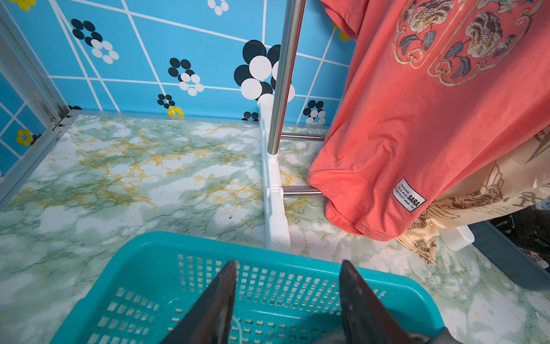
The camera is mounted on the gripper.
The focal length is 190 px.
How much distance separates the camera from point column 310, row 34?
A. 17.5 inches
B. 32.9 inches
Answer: A. 17.5 inches
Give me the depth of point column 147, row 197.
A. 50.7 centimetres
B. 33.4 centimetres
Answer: B. 33.4 centimetres
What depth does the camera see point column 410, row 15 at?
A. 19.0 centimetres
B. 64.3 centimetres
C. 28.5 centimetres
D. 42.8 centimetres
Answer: C. 28.5 centimetres
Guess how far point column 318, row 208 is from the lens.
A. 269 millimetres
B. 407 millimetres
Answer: B. 407 millimetres
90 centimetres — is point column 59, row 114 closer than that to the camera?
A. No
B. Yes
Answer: B. Yes
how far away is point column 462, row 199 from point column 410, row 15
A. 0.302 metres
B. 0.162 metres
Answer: A. 0.302 metres
